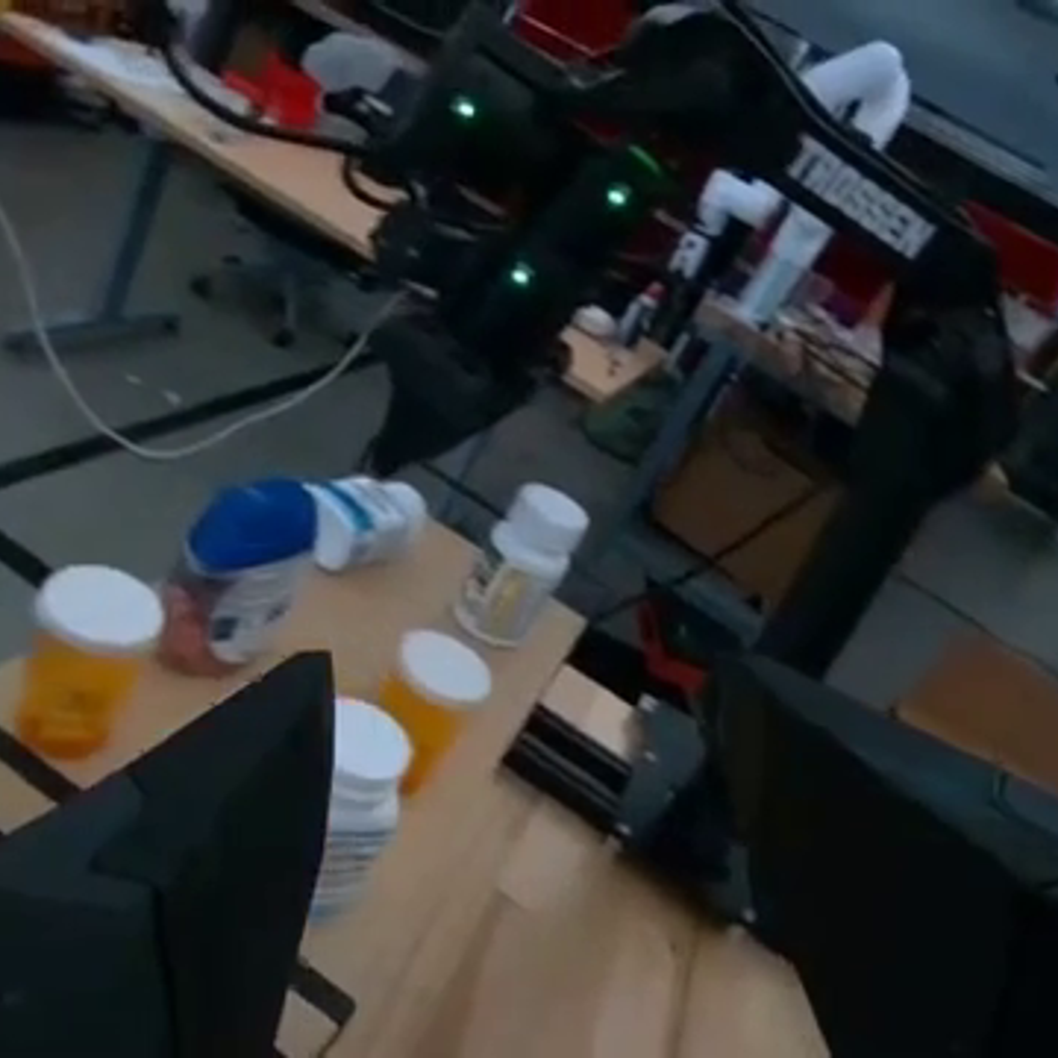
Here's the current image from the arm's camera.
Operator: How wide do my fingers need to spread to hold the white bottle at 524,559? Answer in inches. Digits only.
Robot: 1.9
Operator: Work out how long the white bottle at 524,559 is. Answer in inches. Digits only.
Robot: 3.9
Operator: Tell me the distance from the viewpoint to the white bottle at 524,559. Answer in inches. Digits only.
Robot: 22.2
